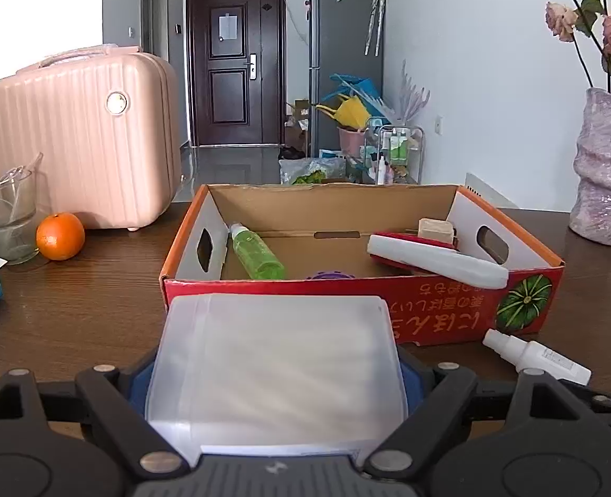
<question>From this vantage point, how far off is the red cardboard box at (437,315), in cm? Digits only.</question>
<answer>29</answer>
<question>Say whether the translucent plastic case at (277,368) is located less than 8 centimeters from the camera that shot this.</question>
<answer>No</answer>
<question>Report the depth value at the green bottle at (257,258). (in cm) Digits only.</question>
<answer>38</answer>
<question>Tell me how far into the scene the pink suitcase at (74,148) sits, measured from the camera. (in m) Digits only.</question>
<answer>0.42</answer>
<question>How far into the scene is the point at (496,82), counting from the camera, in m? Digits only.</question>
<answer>1.22</answer>
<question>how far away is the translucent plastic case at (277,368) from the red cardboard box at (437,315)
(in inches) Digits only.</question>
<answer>8</answer>
